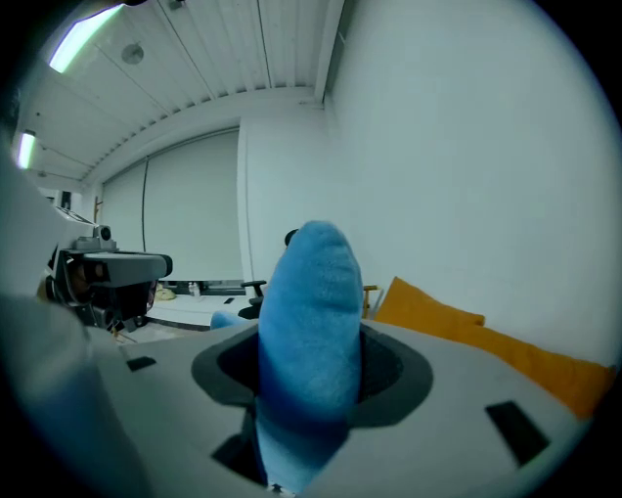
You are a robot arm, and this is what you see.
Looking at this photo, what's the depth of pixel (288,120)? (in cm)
approximately 133.4 cm
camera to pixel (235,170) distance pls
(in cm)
approximately 150.9 cm
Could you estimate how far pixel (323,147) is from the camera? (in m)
approximately 1.376 m
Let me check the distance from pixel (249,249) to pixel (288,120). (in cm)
approximately 148.6 cm
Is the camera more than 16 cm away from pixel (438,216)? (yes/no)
yes
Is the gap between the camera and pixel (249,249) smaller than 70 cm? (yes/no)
no
